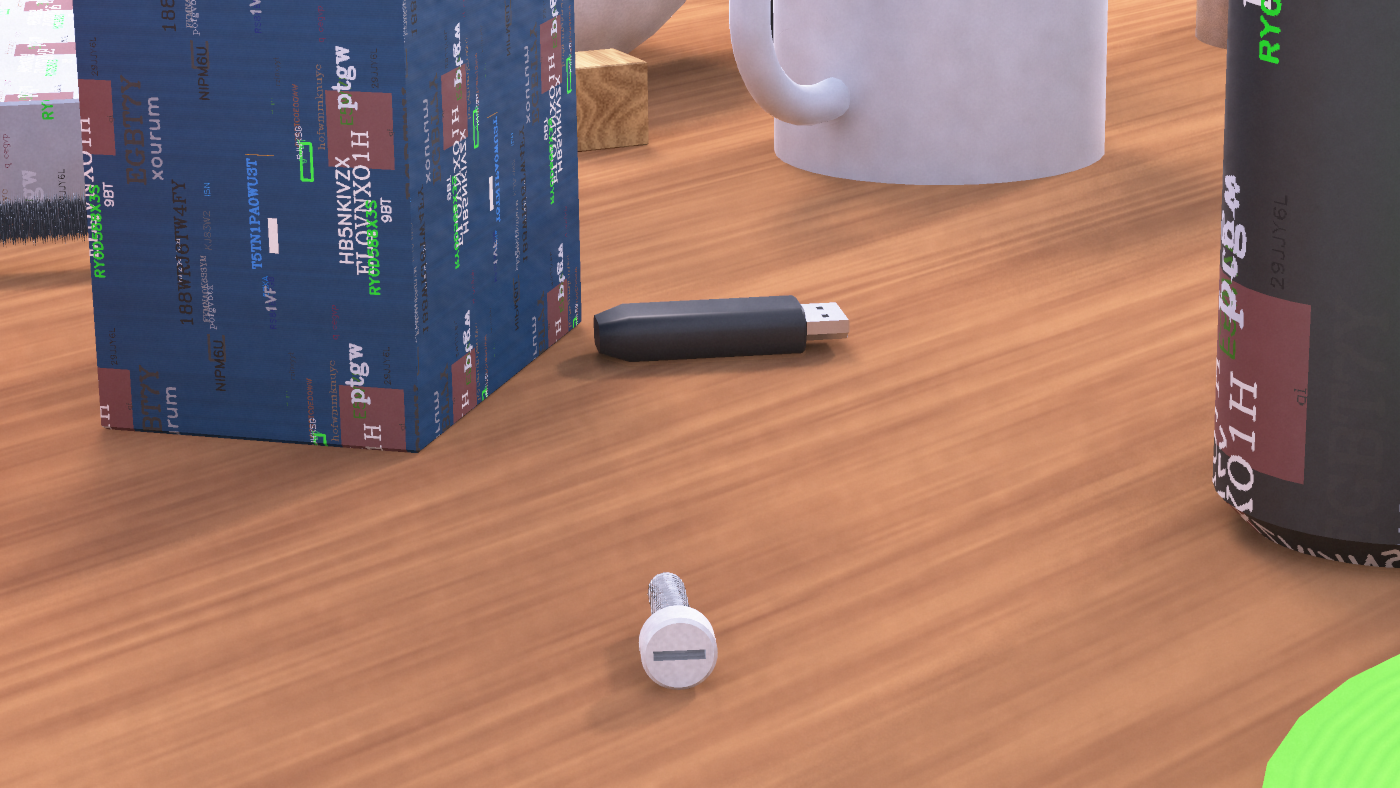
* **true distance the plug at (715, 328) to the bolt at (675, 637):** 17.9cm
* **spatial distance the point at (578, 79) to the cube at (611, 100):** 1.1cm
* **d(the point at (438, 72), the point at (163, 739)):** 16.8cm
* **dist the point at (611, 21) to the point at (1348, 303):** 42.7cm
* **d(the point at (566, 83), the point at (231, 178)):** 9.4cm
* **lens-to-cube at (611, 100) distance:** 84.6cm
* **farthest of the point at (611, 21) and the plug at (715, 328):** The point at (611, 21)
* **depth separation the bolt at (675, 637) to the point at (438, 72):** 11.2cm
